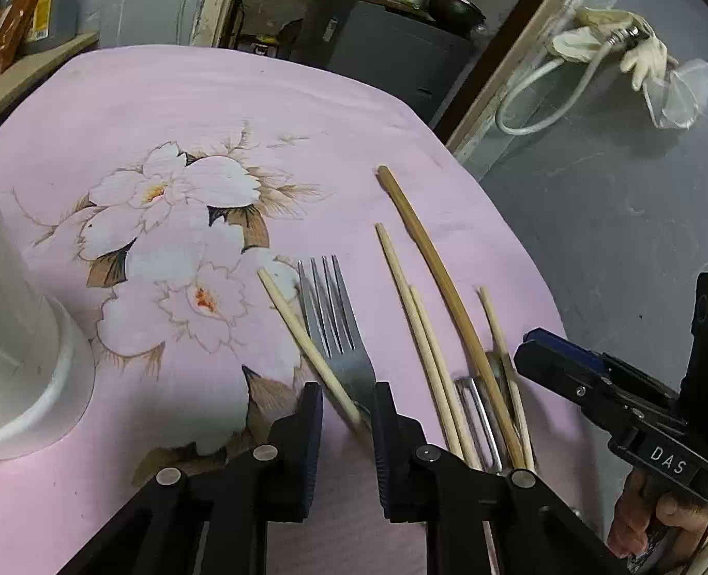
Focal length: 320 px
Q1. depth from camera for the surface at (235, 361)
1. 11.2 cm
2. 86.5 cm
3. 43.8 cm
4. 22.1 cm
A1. 1

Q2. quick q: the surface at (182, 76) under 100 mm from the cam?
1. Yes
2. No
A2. 2

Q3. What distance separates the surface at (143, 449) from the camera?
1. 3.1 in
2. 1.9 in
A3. 1

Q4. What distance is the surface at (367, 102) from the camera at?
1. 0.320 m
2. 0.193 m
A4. 1

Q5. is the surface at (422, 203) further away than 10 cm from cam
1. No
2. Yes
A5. 2

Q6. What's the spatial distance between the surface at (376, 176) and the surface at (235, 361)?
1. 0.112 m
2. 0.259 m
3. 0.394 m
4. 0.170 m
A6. 4

